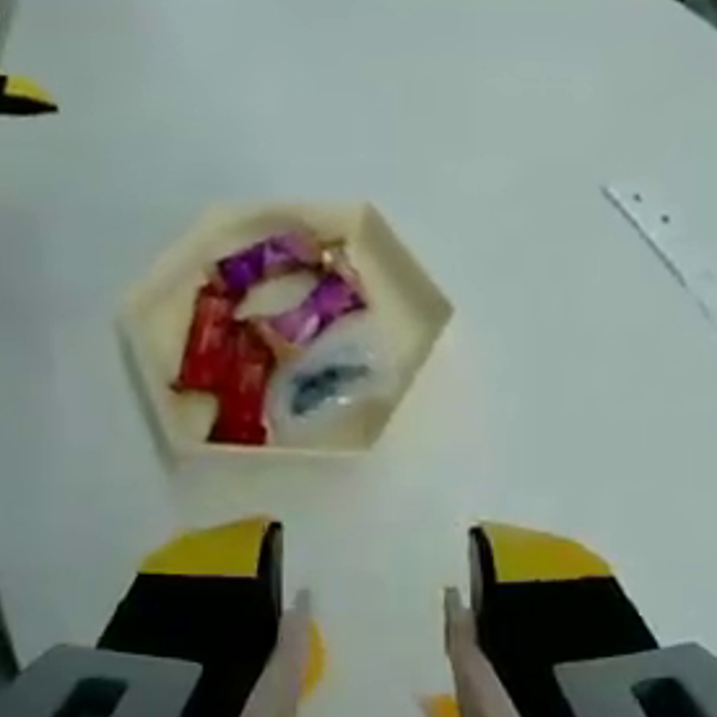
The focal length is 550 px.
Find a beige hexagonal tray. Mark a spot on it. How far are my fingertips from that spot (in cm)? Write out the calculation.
Where the fingertips would meet: at (427, 512), depth: about 12.8 cm
Beige hexagonal tray: at (403, 320), depth: about 38.4 cm
Forward = object depth - fingertip depth = 38.4 - 12.8 = 25.6 cm
Right of the fingertips: about 0.4 cm
Down from the fingertips: about -3.2 cm
Distance = sqrt(forward^2 + right^2 + down^2) = sqrt(25.6^2 + 0.4^2 + (-3.2)^2) = 25.8 cm
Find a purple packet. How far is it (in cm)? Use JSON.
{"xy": [333, 297], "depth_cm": 37.0}
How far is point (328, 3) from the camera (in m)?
0.70
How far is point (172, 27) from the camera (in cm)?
64.7
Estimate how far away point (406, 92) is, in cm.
57.2
